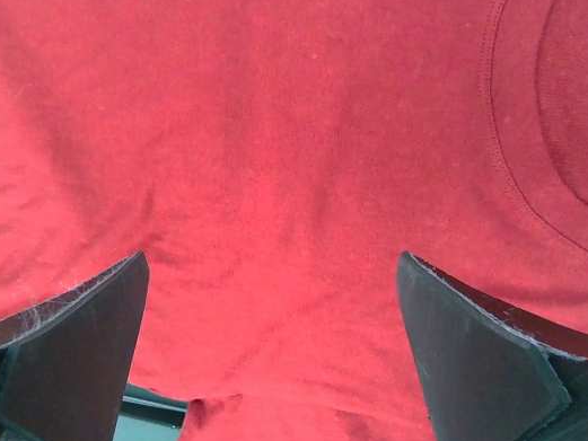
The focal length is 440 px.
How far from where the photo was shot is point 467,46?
0.709 ft

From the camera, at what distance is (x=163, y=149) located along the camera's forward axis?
0.927 ft

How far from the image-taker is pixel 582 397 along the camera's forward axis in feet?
0.203

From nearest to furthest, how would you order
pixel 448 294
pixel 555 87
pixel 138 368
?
1. pixel 448 294
2. pixel 555 87
3. pixel 138 368

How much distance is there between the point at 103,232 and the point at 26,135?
0.304 feet

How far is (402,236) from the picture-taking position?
0.251 metres

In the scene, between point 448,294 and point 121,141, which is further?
point 121,141

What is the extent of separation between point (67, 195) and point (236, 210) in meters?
0.137

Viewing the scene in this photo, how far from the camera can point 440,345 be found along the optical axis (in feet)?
0.372

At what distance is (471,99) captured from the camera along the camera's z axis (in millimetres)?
222

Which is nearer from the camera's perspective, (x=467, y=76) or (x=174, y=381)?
(x=467, y=76)

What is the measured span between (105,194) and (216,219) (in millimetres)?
88

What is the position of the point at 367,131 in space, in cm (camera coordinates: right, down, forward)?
(4.0, -4.9, 24.1)

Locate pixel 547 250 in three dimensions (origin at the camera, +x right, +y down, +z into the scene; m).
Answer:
(0.130, 0.016, 0.231)

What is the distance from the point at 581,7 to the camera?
0.199 metres

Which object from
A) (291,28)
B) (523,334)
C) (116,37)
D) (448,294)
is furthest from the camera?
(116,37)

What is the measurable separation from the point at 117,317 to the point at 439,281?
0.285 feet

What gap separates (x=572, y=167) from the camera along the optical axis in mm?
217

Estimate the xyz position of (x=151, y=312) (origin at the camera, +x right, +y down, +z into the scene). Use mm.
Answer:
(-104, 68, 322)

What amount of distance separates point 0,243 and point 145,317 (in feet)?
0.472

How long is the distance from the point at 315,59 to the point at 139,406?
0.300 m

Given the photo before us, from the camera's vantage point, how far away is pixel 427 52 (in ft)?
0.728

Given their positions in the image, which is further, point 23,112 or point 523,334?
point 23,112
